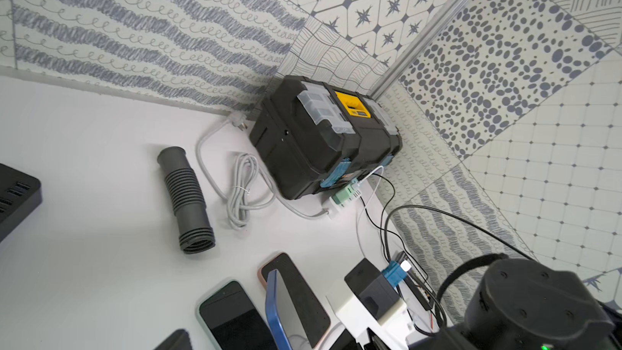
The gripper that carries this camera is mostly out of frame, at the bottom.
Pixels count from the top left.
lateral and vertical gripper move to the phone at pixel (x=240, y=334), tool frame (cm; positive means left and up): (10.1, -23.2)
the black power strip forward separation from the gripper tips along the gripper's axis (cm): 18.3
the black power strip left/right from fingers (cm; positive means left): 32.3
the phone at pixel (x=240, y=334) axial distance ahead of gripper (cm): 17.6
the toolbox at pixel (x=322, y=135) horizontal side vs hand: right
